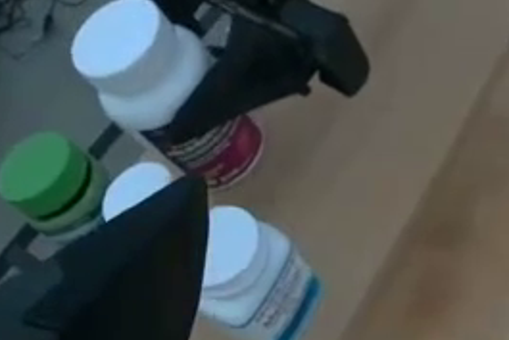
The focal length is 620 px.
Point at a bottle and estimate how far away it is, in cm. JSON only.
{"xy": [141, 56], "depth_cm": 30.9}
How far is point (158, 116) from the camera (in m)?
0.323
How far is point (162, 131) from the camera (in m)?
0.326
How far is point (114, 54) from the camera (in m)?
0.315
